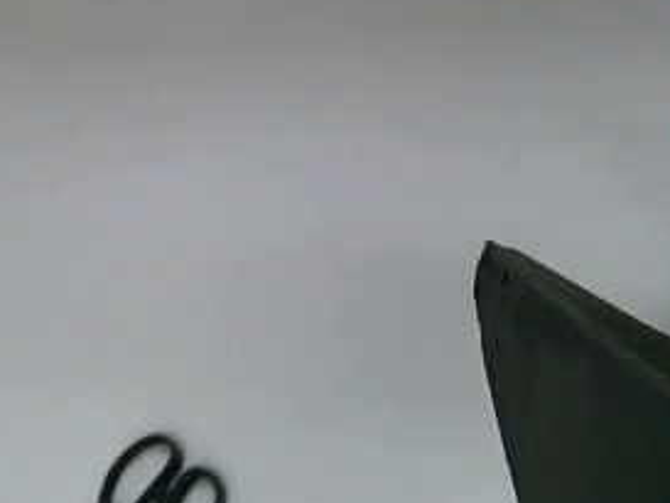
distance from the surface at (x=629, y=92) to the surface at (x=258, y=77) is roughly 0.213 m
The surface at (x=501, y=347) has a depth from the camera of 0.142 m.
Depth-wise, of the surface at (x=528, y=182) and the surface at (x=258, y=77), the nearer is the surface at (x=528, y=182).
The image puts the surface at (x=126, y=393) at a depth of 0.500 m.
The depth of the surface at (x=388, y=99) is 0.550 m.
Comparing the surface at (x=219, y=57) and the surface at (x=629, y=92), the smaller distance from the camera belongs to the surface at (x=629, y=92).
